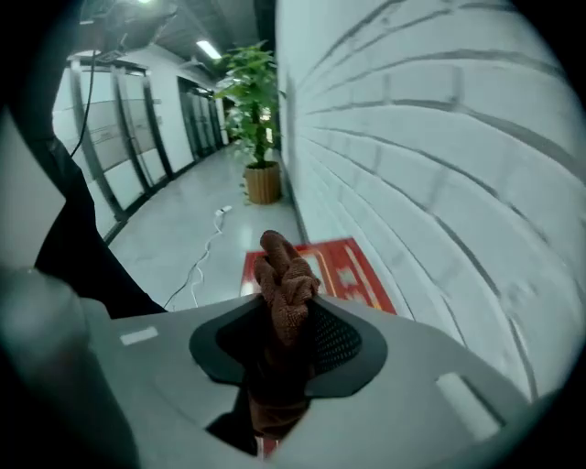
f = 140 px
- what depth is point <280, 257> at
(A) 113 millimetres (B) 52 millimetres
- A
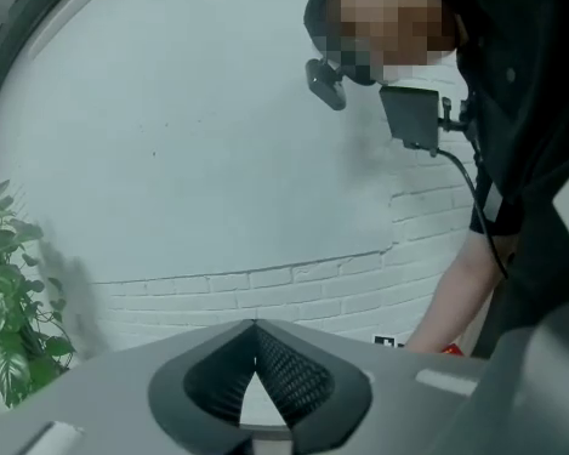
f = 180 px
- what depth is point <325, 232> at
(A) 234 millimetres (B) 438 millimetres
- B
